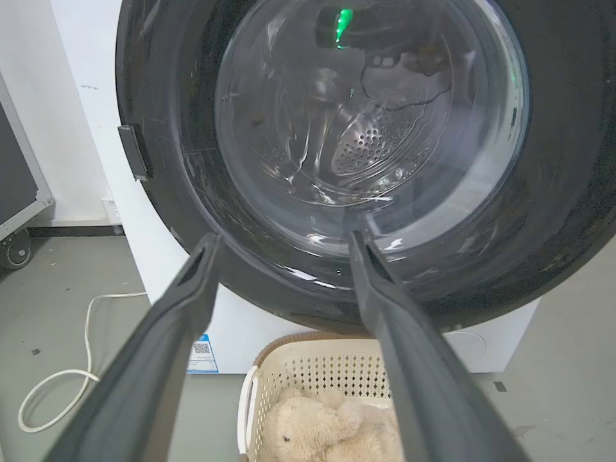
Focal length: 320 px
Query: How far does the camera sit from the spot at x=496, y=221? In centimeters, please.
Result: 37.1 cm
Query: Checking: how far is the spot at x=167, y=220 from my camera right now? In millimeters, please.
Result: 368 mm
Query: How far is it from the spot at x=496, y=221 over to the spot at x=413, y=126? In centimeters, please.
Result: 15.0 cm
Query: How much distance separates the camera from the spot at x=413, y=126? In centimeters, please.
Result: 38.6 cm
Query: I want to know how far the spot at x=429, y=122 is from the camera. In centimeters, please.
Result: 38.2 cm
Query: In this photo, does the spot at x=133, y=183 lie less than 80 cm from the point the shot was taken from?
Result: yes
